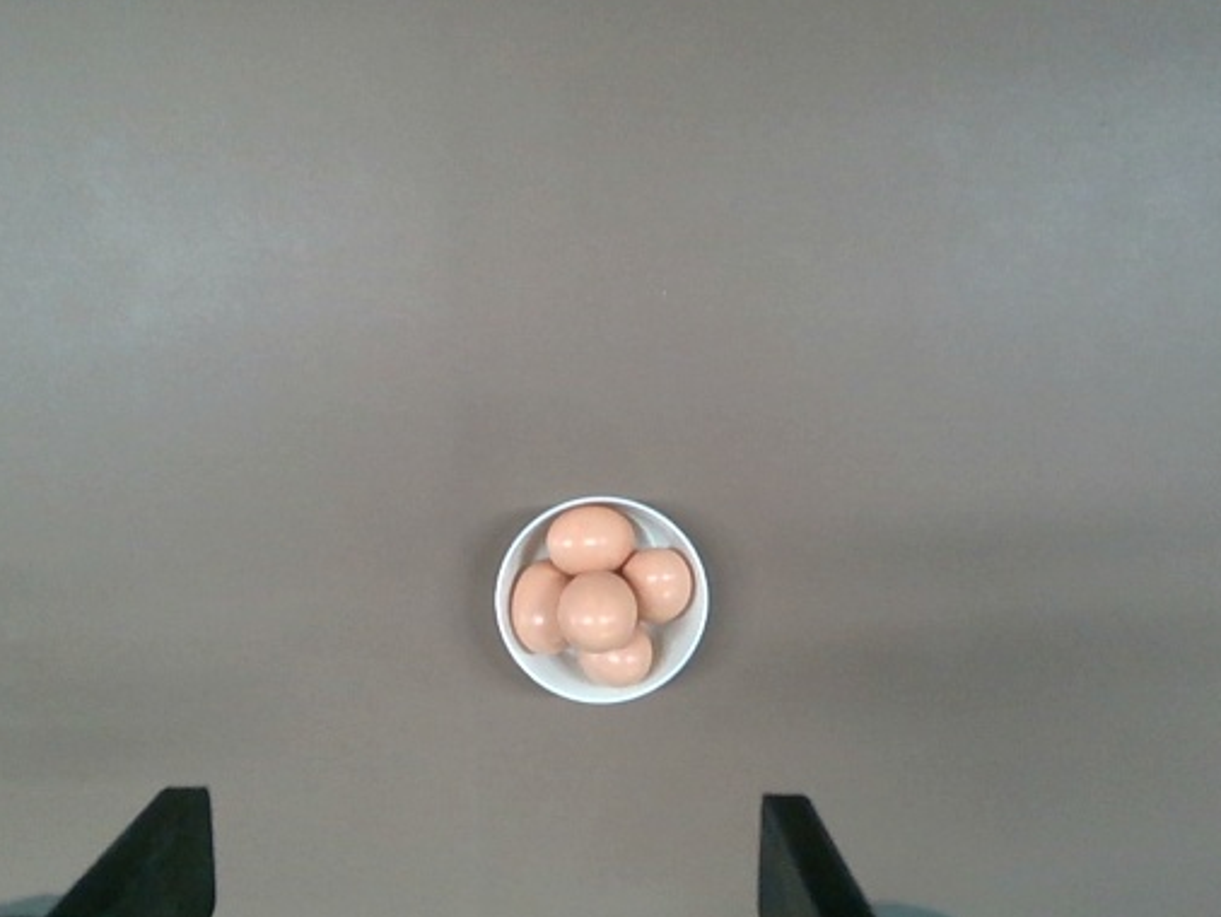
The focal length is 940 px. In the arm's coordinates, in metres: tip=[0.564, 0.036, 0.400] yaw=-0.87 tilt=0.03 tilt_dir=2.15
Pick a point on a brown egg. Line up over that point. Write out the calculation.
Brown egg: pixel (589, 536)
Where the gripper would land: (551, 507)
Gap right in the image ≈ 0.022 m
Gap up in the image ≈ -0.016 m
Image right, in the arm's axes = (cos(yaw), sin(yaw)) = (cos(-0.87), sin(-0.87)) = (0.645, -0.764)
Image up, in the arm's axes = (-sin(yaw), cos(yaw)) = (0.764, 0.645)
Move = gap right * image right + gap up * image up = 0.022 * (0.645, -0.764) + (-0.016) * (0.764, 0.645) = (0.002, -0.027) m
Goal = tip + move = (0.564, 0.036) + (0.002, -0.027) = (0.566, 0.009) m
Length of the move = sqrt(0.002^2 + (-0.027)^2) = 0.027 m
Lined up already (within 0.02 m)? 0.027 >= 0.02, so no
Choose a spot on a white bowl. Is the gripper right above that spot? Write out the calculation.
White bowl: pixel (676, 638)
Where the gripper would land: (551, 507)
Gap right in the image ≈ 0.070 m
Gap up in the image ≈ -0.076 m
Image right, in the arm's axes = (cos(yaw), sin(yaw)) = (cos(-0.87), sin(-0.87)) = (0.645, -0.764)
Image up, in the arm's axes = (-sin(yaw), cos(yaw)) = (0.764, 0.645)
Move = gap right * image right + gap up * image up = 0.070 * (0.645, -0.764) + (-0.076) * (0.764, 0.645) = (-0.013, -0.103) m
Goal = tip + move = (0.564, 0.036) + (-0.013, -0.103) = (0.551, -0.067) m
Length of the move = sqrt((-0.013)^2 + (-0.103)^2) = 0.104 m
Lined up (within 0.02 m)? 0.104 >= 0.02, so no
